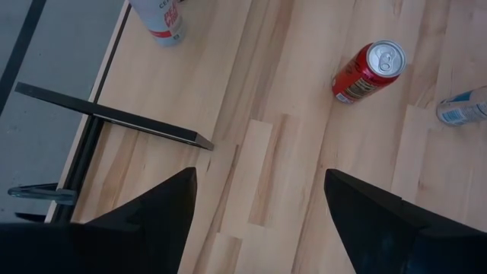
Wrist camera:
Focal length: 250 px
axial distance tip to the can at column 374, row 68:
0.250 m.
TCP correction for the can at column 374, row 68:
Right by 0.165 m; up by 0.033 m.
